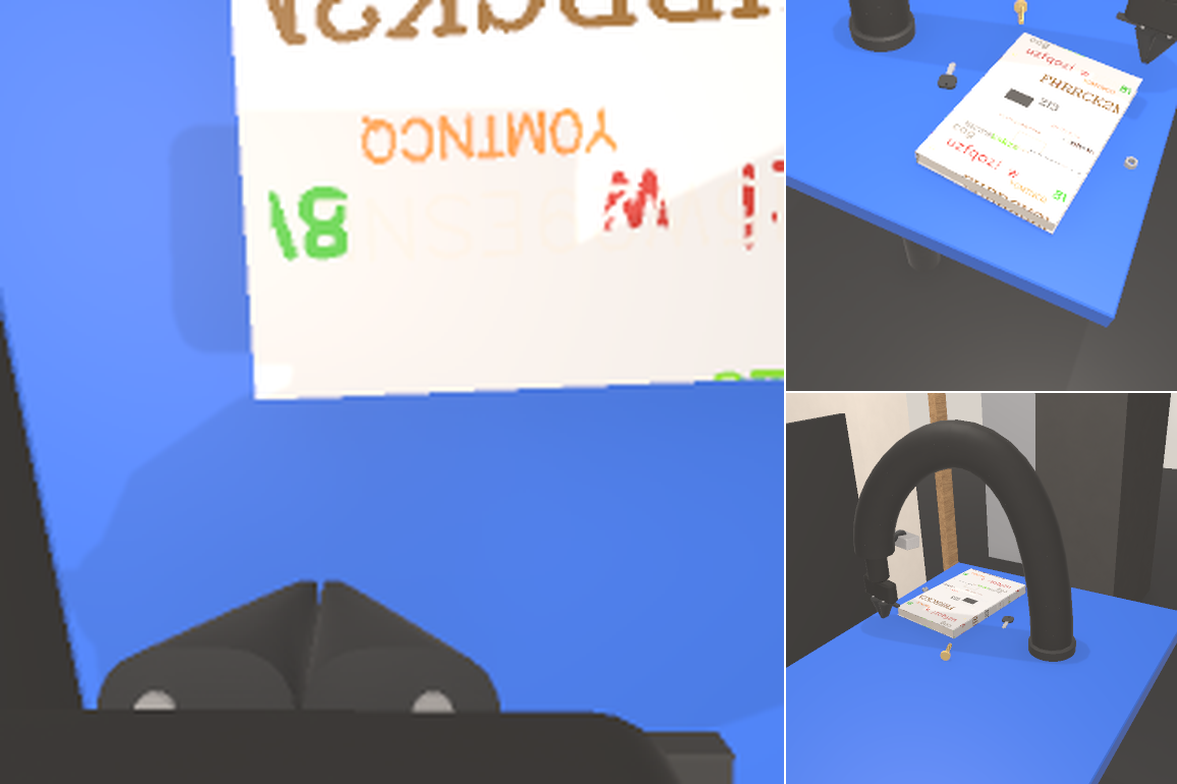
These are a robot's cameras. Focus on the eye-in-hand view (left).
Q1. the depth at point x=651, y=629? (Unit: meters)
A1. 0.169

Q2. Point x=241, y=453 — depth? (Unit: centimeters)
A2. 16.5

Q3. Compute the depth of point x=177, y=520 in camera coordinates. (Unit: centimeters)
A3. 16.7

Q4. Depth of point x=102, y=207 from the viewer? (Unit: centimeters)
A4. 15.9

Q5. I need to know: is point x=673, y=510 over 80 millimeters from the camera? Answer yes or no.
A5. Yes.

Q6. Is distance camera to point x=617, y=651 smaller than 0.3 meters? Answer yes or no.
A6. Yes.

